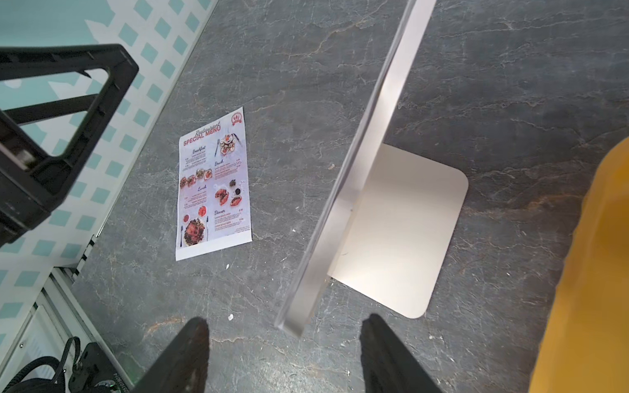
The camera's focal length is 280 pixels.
**Question:** Would you say the Special Menu near (214,184) is behind the surface at (513,152), depth-wise, from the camera's view? Write 1 for yes and 0 for no.
**Answer:** 1

**Question:** Which has more distance from the camera: the surface at (332,373) or the surface at (257,0)?
**Answer:** The surface at (257,0).

**Question:** The surface at (249,331) — depth (millimetres)?
**Answer:** Approx. 345 millimetres.

**Question:** hey which is further back, the surface at (153,331) or the surface at (101,264)
**Answer:** The surface at (101,264).

